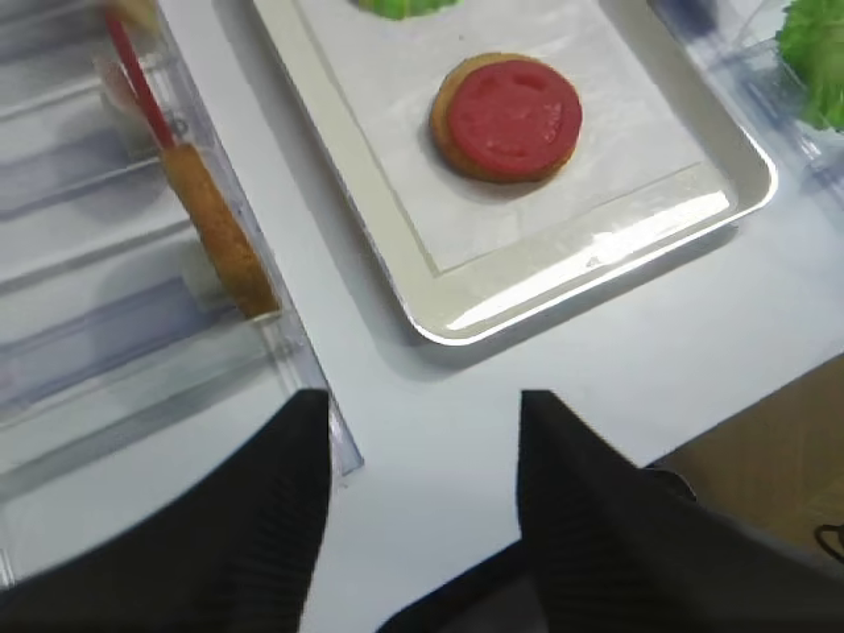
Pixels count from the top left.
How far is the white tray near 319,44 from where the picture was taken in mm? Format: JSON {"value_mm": 447}
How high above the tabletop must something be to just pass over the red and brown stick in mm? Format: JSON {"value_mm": 103}
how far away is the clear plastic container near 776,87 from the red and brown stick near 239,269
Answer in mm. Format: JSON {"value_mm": 401}
